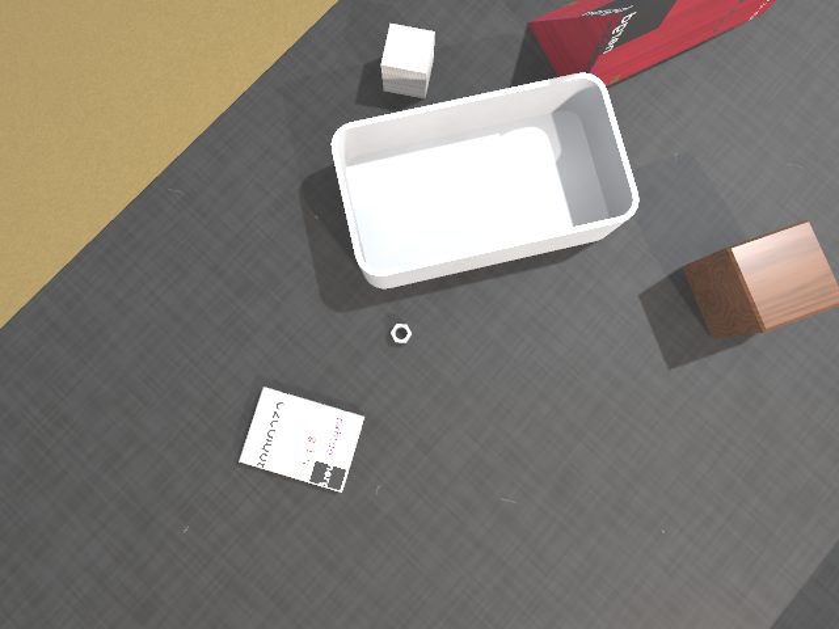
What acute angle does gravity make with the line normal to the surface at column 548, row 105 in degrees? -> 90°
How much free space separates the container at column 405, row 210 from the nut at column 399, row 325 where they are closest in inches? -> 0.8 in
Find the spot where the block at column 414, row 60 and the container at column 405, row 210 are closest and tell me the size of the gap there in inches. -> 0.9 in
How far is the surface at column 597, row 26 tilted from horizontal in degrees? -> 90°
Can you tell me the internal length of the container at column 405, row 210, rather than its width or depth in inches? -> 5.2 in
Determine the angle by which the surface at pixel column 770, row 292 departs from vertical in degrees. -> 90°
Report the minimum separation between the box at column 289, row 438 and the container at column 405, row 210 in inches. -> 2.6 in
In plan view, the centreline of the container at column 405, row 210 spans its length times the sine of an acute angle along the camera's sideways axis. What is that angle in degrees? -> 74°
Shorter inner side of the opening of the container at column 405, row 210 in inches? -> 2.9 in
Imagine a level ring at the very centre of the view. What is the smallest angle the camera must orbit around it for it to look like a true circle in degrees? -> 7°
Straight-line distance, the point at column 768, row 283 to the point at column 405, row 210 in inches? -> 7.0 in
